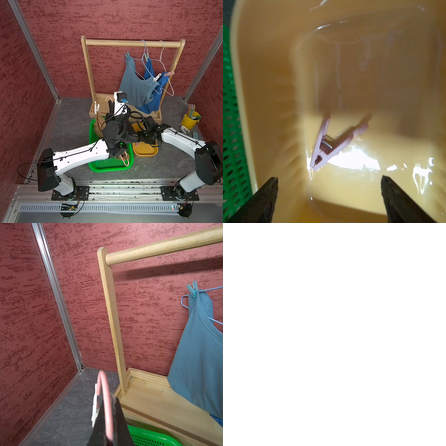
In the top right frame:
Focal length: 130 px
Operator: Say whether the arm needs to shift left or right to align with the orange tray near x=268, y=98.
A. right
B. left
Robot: B. left
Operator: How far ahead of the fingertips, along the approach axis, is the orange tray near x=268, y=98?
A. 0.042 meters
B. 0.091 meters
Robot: A. 0.042 meters
